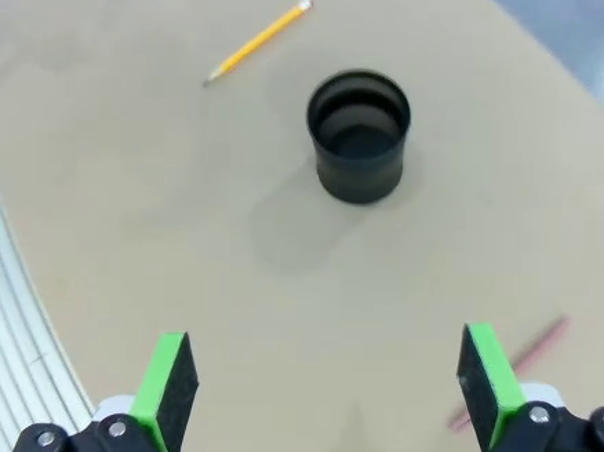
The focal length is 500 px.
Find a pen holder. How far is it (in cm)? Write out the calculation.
Location: (356, 110)
Opposite edges: (358, 70), (358, 203)
Apparent size = 203 - 70 = 133 px
True size ~ 11.9 cm
Depth = focal length * true size / apparent size = 500 * 11.9 / 133 = 44.7 cm
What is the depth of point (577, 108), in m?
0.48
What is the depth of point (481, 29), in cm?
51.7
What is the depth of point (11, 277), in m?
0.61
